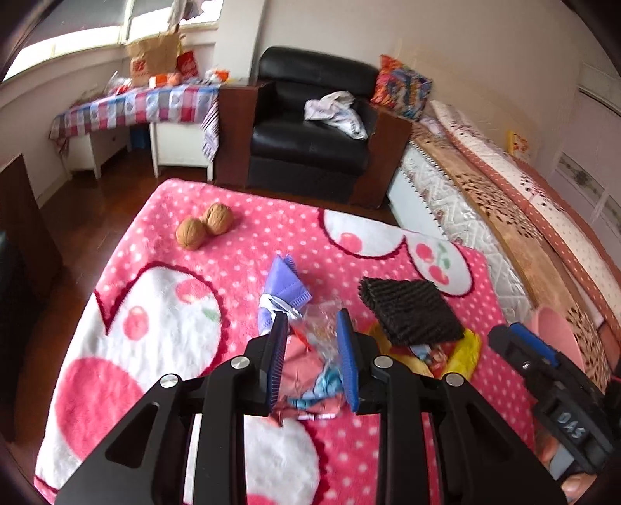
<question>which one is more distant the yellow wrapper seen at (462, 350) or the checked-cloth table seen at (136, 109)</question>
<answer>the checked-cloth table</answer>
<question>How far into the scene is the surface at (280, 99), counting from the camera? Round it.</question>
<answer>117 cm</answer>
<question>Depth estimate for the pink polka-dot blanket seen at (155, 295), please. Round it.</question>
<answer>19 cm</answer>
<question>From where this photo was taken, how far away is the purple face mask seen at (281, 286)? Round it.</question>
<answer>19 cm</answer>
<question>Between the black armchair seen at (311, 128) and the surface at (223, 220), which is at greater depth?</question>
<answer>the black armchair seen at (311, 128)</answer>
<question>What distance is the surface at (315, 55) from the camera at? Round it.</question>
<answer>111 cm</answer>
